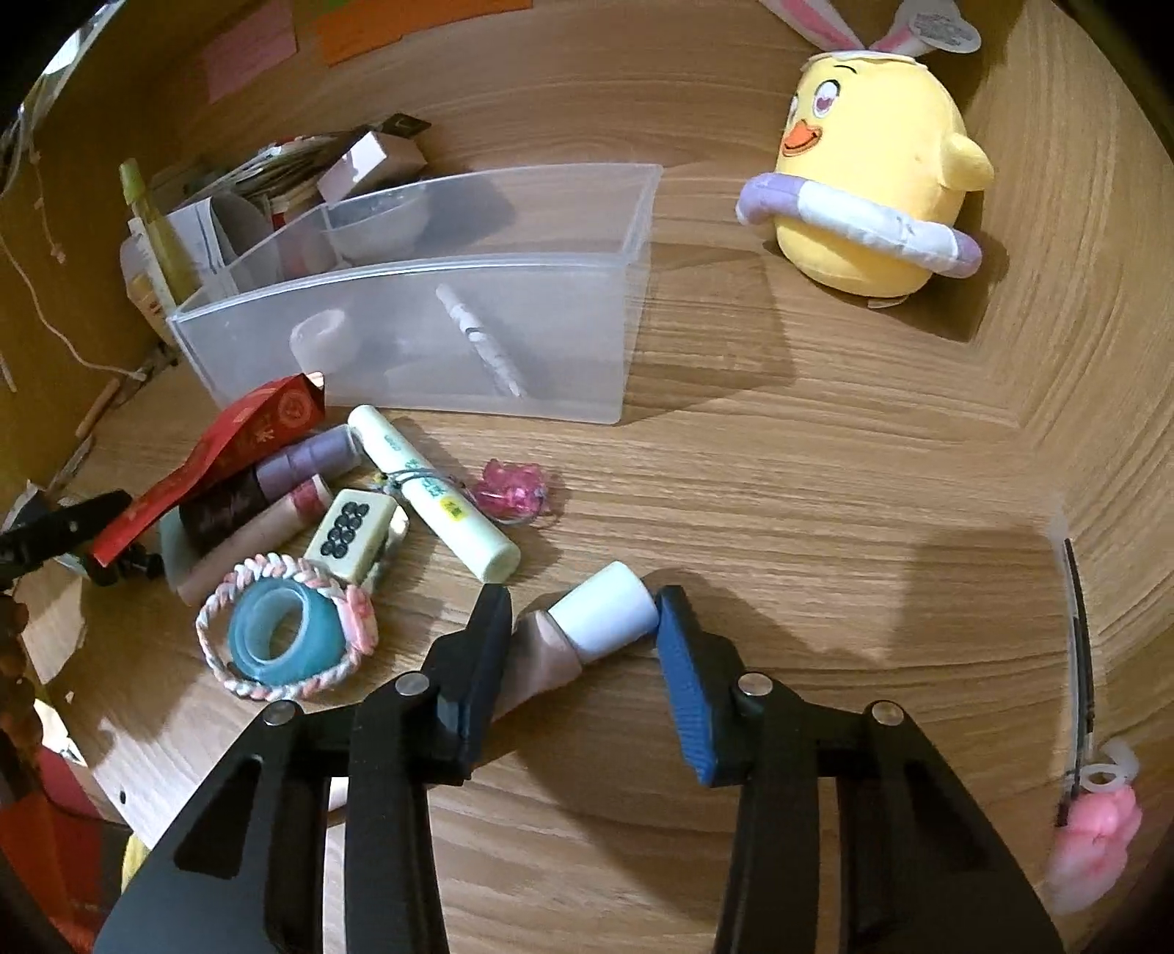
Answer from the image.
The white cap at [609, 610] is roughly 0.9 in across.
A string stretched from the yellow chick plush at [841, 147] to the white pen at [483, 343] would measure 8.6 in.
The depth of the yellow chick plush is 6.3 in.
